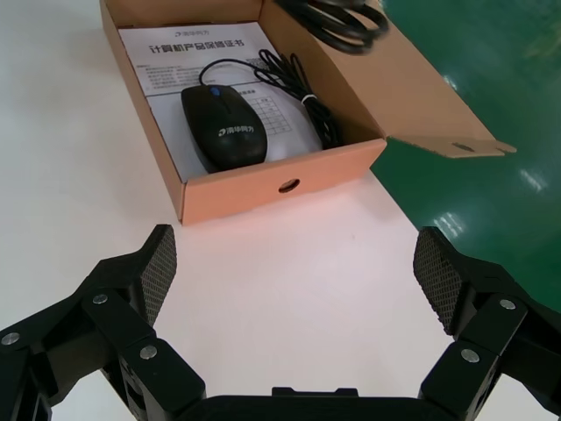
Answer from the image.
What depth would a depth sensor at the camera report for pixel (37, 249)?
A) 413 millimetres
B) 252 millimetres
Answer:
B)
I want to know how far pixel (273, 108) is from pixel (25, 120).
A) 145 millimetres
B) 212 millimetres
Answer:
B)
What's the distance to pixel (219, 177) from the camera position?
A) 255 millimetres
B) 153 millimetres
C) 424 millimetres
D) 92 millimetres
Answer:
A)
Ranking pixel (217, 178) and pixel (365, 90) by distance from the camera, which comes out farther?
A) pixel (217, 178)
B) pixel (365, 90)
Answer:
B)
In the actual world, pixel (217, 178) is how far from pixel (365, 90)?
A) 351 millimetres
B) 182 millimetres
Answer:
B)
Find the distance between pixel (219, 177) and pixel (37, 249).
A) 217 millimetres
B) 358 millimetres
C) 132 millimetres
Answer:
C)
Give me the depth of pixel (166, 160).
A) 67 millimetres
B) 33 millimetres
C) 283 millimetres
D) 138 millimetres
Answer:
C)
